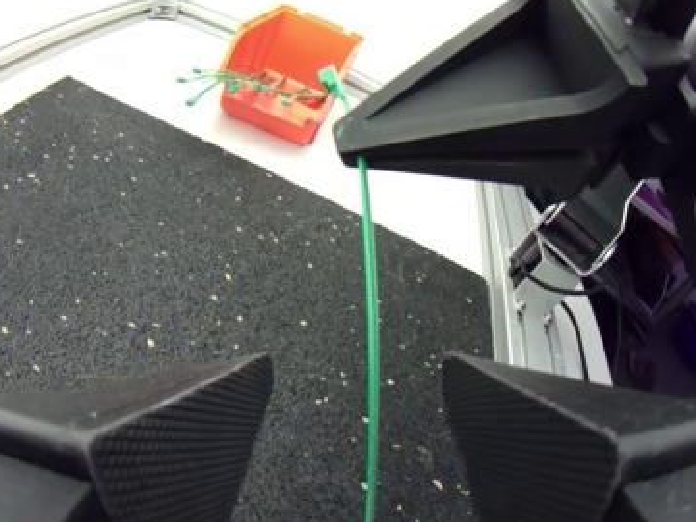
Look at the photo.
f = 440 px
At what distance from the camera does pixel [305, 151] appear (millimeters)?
559 millimeters
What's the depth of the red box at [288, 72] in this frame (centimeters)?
66.1 centimeters
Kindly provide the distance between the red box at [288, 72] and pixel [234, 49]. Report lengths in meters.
0.207 meters
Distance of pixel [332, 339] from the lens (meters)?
0.353 meters
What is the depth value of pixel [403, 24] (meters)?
0.686 meters
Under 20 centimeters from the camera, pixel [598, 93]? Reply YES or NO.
YES
